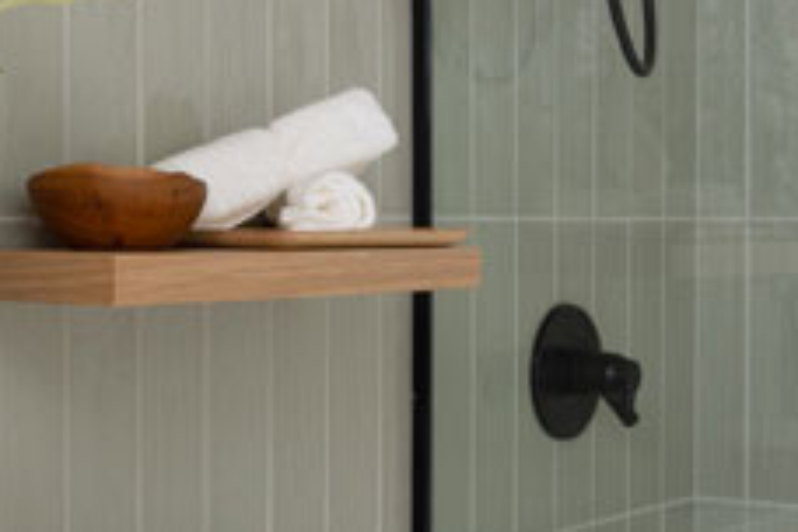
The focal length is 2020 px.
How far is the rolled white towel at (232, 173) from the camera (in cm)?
175.4
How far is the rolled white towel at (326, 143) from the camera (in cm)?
183.0
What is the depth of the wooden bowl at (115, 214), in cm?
159.6
